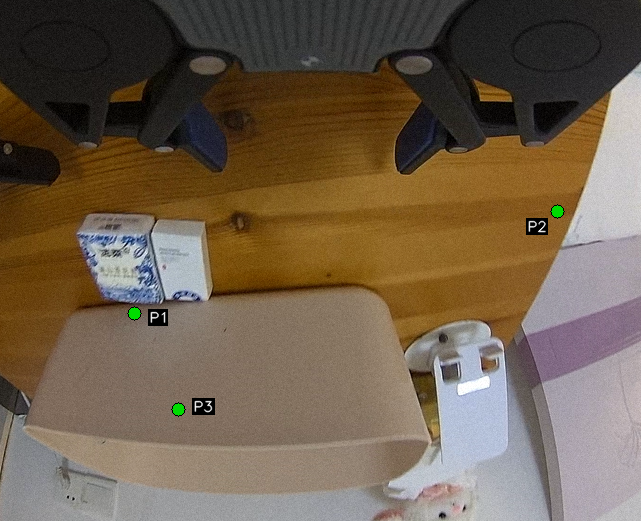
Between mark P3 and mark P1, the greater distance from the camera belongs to mark P1.
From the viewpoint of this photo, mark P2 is 22.4 cm away.
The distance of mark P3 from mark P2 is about 29.0 cm.
